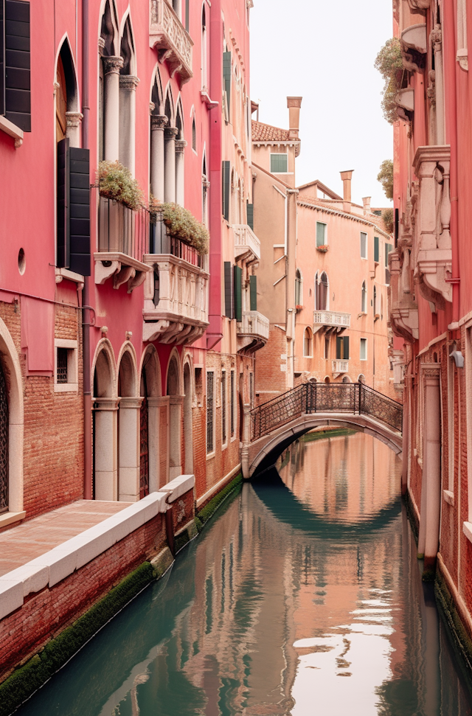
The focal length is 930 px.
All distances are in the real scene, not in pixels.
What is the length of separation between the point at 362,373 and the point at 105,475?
98.8ft

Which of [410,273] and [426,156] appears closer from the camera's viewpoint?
[426,156]

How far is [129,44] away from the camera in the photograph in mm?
11305

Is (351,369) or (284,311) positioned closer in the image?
(284,311)

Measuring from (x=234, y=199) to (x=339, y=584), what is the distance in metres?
11.3

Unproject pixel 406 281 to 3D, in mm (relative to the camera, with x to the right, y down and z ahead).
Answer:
(2551, -1146, 13906)

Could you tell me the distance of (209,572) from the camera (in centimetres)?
1172

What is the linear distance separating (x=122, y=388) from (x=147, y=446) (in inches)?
68.7

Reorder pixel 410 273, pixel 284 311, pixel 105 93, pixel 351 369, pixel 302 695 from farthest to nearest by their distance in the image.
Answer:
pixel 351 369, pixel 284 311, pixel 410 273, pixel 105 93, pixel 302 695

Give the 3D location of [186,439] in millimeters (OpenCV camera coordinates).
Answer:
(-791, 1321, 15016)

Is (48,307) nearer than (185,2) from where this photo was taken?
Yes

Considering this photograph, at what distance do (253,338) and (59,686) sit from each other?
15.5 m

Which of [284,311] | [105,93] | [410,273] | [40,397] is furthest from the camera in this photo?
[284,311]

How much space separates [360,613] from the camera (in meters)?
10.0

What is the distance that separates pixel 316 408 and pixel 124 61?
12276 millimetres

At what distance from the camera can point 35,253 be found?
8289 mm

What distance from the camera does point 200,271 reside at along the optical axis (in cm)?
1385

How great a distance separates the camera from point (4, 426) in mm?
7828

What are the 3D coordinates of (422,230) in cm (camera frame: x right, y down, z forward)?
(172, -117, 854)

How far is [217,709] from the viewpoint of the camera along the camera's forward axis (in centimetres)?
684

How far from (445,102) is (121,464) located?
19.0ft

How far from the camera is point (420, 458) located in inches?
537

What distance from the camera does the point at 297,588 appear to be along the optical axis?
441 inches
